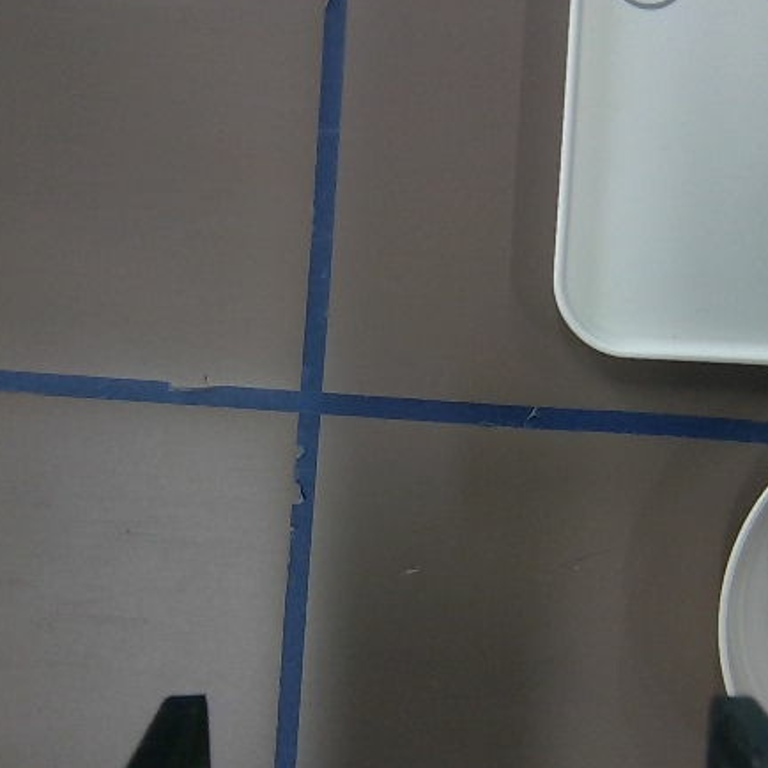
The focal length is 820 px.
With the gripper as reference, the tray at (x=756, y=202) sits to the right.
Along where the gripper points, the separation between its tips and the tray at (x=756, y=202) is twenty-two centimetres.
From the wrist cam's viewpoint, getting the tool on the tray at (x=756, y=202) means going up.
